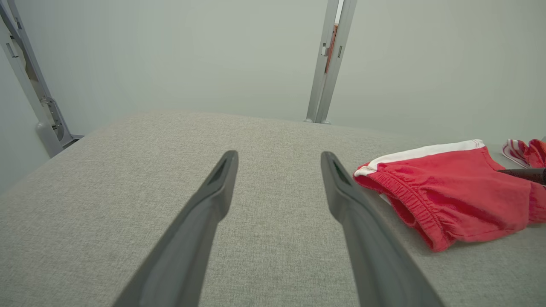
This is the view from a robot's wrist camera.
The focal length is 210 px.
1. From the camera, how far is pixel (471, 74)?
The camera is 67.7 centimetres from pixel (471, 74).
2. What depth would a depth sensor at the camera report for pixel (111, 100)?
Pixel (111, 100) sits about 78.1 centimetres away.
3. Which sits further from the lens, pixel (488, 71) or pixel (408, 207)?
pixel (488, 71)
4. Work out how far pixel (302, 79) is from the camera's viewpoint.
Depth: 71.4 centimetres.
